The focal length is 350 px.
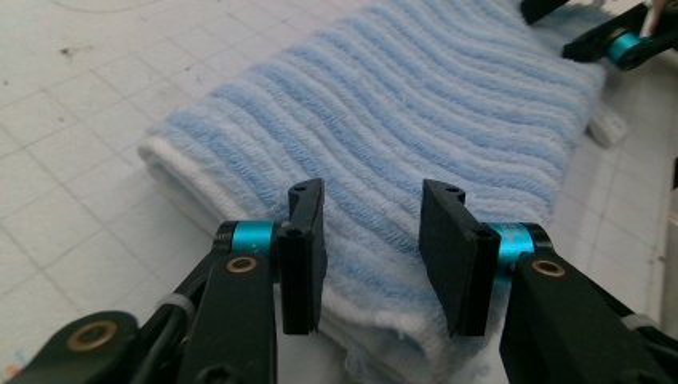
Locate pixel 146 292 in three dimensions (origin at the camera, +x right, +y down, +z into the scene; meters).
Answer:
(-0.059, 0.030, 0.105)

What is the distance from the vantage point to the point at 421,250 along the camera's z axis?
9.7 centimetres

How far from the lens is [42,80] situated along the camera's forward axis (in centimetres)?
14.4

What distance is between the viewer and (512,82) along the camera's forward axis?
0.166 meters

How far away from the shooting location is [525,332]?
6.4 cm

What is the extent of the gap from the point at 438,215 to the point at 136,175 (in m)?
0.108

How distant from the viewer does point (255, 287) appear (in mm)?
61

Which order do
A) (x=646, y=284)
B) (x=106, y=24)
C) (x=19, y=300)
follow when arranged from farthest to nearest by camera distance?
(x=106, y=24) > (x=646, y=284) > (x=19, y=300)

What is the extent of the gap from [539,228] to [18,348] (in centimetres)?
13.5

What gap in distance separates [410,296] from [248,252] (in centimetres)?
4.2

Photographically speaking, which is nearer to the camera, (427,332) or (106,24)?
(427,332)

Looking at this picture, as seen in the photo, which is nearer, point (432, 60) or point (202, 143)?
point (202, 143)

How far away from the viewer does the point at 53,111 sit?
0.137 meters

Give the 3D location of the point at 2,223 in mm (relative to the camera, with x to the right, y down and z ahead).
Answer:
(-106, 10, 109)

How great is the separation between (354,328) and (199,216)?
6.5 centimetres

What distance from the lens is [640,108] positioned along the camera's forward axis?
21.9cm

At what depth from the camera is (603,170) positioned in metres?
0.177

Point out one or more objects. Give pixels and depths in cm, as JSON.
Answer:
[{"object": "towel", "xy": [376, 160], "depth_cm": 11.9}]
